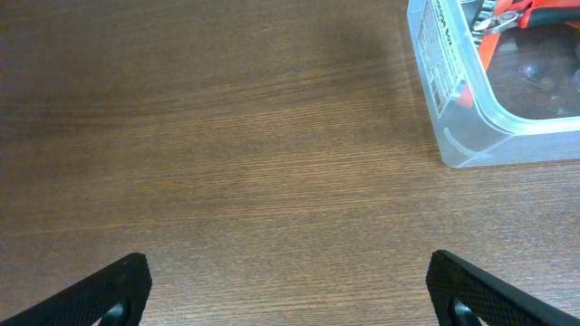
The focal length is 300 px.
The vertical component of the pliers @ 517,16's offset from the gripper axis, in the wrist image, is 7.5 cm up.
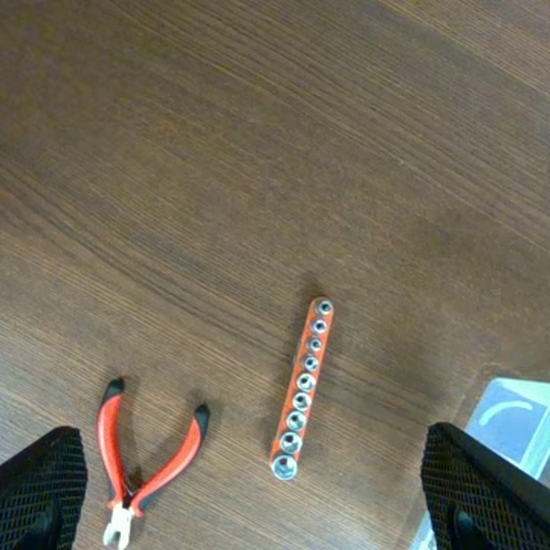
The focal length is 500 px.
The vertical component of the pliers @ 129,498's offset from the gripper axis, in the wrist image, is 20.2 cm down.
